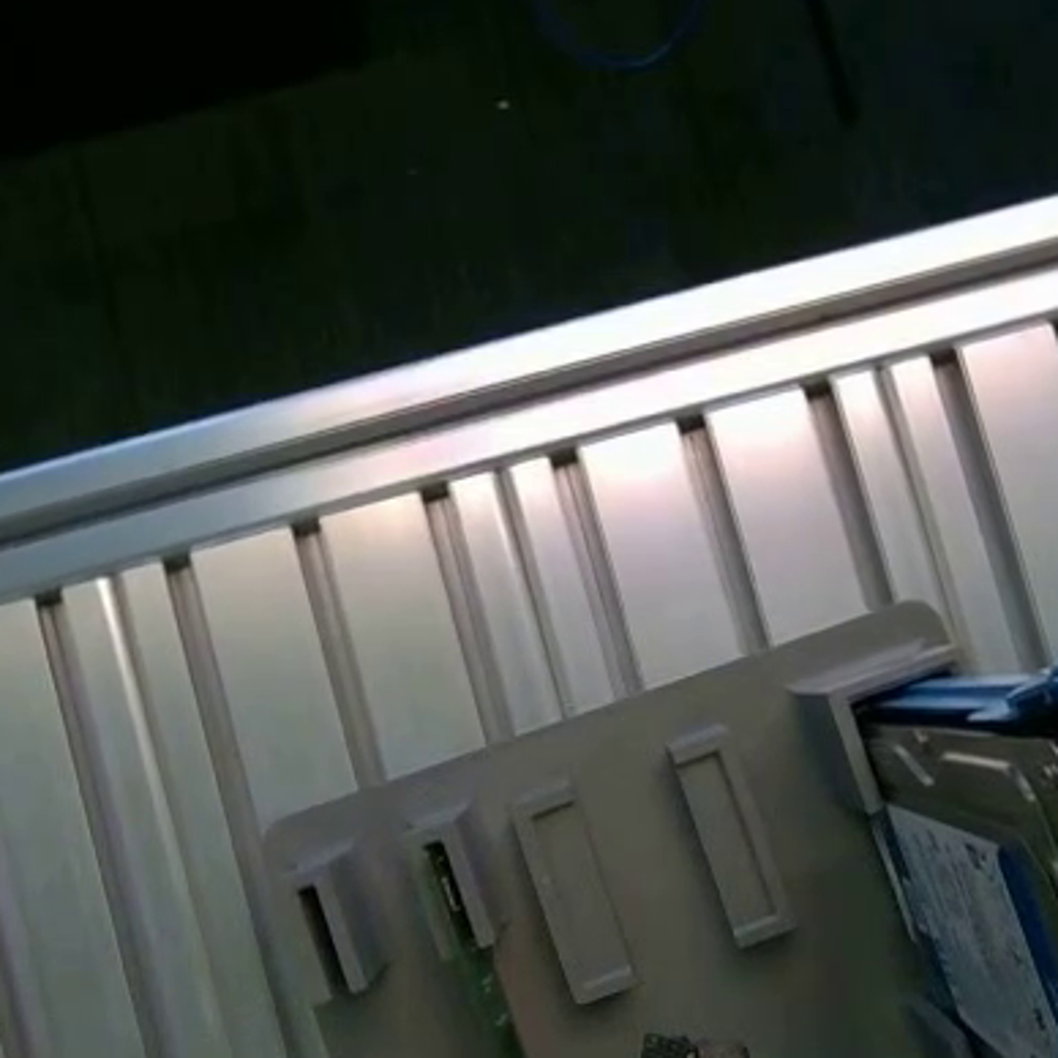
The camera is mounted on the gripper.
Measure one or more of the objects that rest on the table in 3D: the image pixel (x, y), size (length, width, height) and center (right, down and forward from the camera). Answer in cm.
1. gray plastic holder: [334, 893]; [3.6, 1.4, 2.9]; [-5.1, 10.7, 29.5] cm

